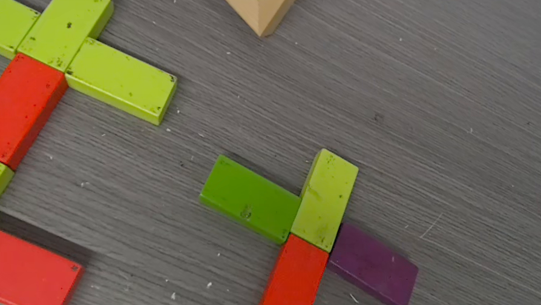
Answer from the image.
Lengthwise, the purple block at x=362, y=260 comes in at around 6cm.
